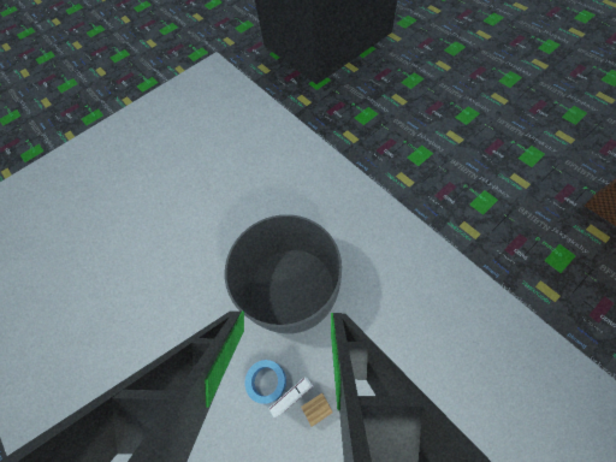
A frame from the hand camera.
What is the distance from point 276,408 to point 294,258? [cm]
20 cm.
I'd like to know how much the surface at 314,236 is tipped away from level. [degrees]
88 degrees.
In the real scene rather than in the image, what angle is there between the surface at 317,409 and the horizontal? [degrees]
0 degrees.
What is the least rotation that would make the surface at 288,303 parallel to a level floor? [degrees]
0 degrees.
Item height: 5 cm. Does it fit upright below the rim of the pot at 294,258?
Yes.
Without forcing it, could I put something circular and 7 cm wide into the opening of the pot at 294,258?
Yes.
